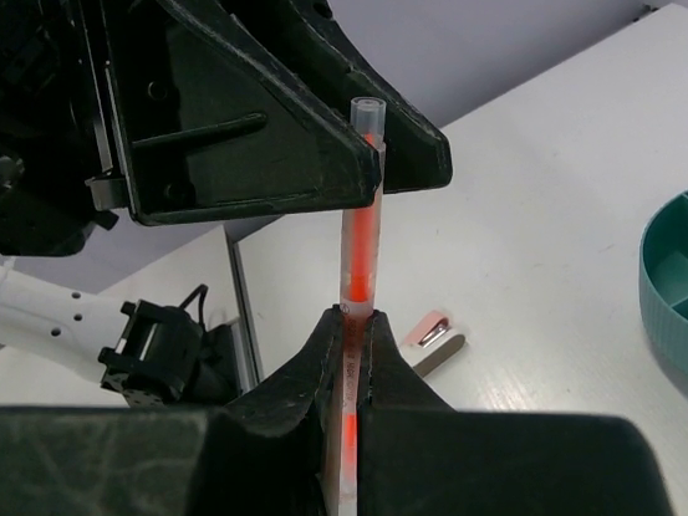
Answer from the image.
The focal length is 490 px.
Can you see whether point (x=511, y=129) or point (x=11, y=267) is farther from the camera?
Point (x=511, y=129)
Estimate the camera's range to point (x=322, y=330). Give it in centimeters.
12.3 cm
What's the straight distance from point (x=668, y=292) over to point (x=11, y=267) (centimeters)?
54.4 cm
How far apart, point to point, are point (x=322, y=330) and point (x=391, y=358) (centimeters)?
2.6 cm
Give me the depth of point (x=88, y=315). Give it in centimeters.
42.1 cm
